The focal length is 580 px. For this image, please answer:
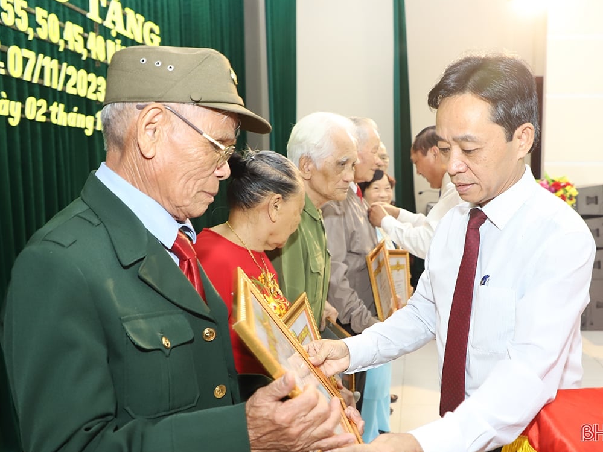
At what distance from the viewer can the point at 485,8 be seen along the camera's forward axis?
739 centimetres

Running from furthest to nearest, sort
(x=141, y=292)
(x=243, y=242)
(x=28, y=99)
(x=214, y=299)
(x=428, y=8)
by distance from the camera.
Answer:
(x=428, y=8), (x=28, y=99), (x=243, y=242), (x=214, y=299), (x=141, y=292)

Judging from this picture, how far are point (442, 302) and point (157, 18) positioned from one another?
12.6 feet

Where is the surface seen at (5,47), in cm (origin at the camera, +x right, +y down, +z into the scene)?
(-142, -86, 275)

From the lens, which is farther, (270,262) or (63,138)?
(63,138)

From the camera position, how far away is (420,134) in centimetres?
426

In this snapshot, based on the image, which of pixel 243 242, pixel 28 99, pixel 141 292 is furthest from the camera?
pixel 28 99

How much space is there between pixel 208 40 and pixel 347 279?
11.7 ft

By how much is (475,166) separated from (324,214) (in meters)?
1.53

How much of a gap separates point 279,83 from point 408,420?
4.38 metres

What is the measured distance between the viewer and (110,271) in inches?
42.2

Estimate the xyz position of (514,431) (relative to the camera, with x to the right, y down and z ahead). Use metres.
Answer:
(0.48, 0.46, 1.30)

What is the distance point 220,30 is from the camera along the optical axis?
19.4 feet

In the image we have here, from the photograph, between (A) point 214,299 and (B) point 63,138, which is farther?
(B) point 63,138

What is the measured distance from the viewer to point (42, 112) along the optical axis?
3097 millimetres

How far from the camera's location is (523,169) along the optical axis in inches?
61.7

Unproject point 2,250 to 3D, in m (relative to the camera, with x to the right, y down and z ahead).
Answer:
(-1.46, 0.12, 2.80)

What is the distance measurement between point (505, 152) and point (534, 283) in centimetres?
35

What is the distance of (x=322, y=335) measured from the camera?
2453 mm

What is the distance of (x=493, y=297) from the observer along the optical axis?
57.2 inches

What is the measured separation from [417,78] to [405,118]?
724mm

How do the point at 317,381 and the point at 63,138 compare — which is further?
the point at 63,138

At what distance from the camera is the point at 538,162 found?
7.26m
